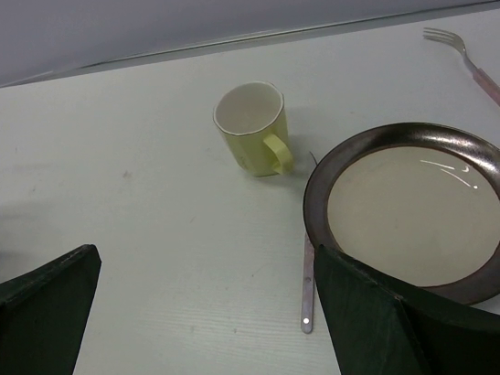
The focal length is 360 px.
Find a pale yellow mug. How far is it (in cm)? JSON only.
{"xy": [251, 130], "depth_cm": 41.9}
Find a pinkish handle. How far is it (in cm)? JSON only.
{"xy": [487, 84], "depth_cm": 44.6}
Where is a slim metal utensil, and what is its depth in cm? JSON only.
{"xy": [307, 294], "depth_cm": 40.0}
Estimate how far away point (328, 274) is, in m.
0.130
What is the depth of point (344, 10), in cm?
57.9
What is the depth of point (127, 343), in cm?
44.7
